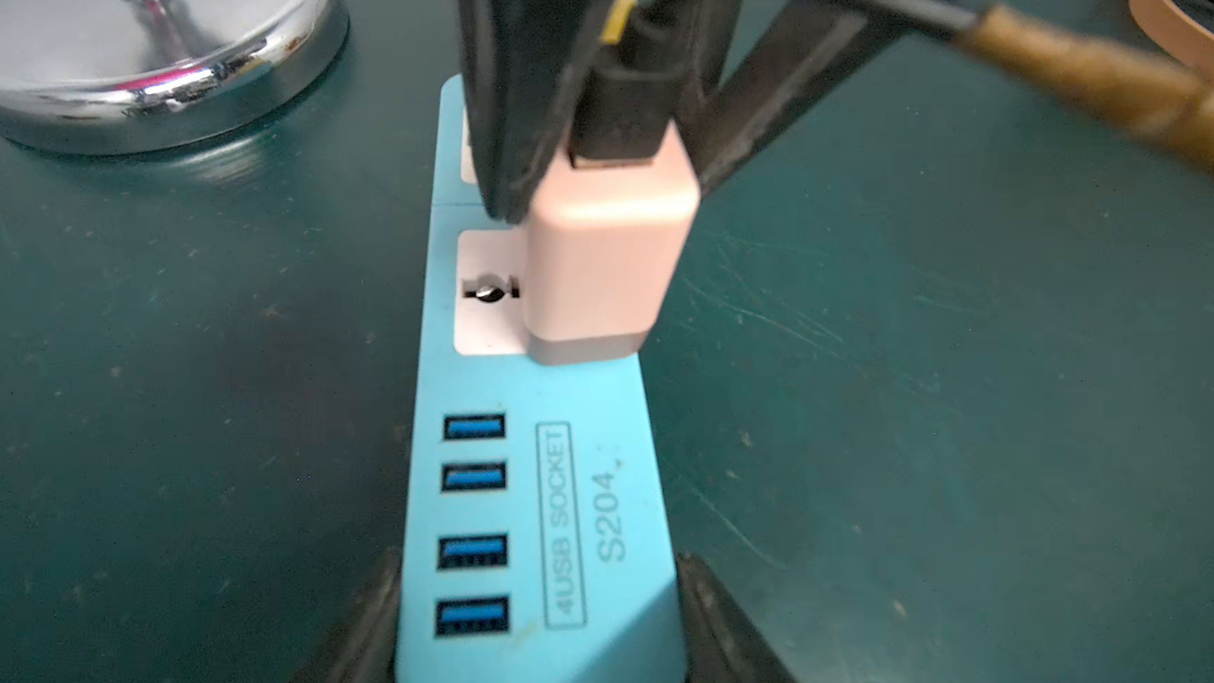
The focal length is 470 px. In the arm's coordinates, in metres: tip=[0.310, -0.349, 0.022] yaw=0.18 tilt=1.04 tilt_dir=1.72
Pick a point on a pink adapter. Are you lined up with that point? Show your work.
Pink adapter: pixel (605, 255)
Spot straight below the gripper: (544, 583)
Gap right in the image ≈ 0.007 m
Gap up in the image ≈ 0.038 m
Image right, in the arm's axes = (cos(yaw), sin(yaw)) = (cos(0.18), sin(0.18)) = (0.984, 0.179)
Image up, in the arm's axes = (-sin(yaw), cos(yaw)) = (-0.179, 0.984)
Move = gap right × image right + gap up × image up = 0.007 × (0.984, 0.179) + 0.038 × (-0.179, 0.984) = (0.000, 0.039) m
Goal = tip + move = (0.310, -0.349) + (0.000, 0.039) = (0.310, -0.310) m
Length of the move = √(0.000² + 0.039²) = 0.039 m
Lined up (within 0.02 m)? 0.039 ≥ 0.02, so no
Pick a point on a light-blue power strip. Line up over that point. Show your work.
Light-blue power strip: pixel (532, 524)
Spot straight below the gripper: (544, 583)
Gap right in the image ≈ -0.003 m
Gap up in the image ≈ 0.007 m
Image right, in the arm's axes = (cos(yaw), sin(yaw)) = (cos(0.18), sin(0.18)) = (0.984, 0.179)
Image up, in the arm's axes = (-sin(yaw), cos(yaw)) = (-0.179, 0.984)
Move = gap right × image right + gap up × image up = -0.003 × (0.984, 0.179) + 0.007 × (-0.179, 0.984) = (-0.004, 0.006) m
Goal = tip + move = (0.310, -0.349) + (-0.004, 0.006) = (0.306, -0.343) m
Length of the move = √((-0.004)² + 0.006²) = 0.007 m
Lined up before moving (within 0.02 m)? 0.007 < 0.02, so yes
